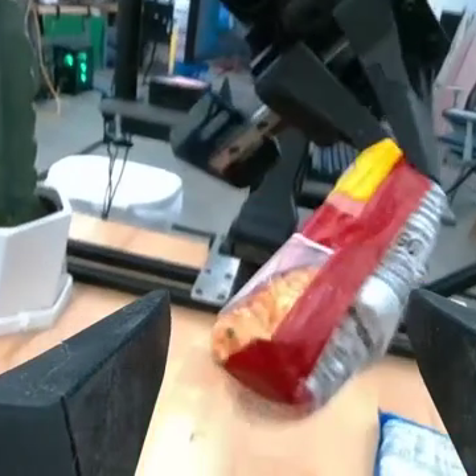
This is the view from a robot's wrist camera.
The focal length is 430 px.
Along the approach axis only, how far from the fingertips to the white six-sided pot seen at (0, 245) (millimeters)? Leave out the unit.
294

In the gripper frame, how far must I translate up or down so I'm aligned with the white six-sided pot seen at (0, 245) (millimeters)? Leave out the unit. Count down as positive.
90

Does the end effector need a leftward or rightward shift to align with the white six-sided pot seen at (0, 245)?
left

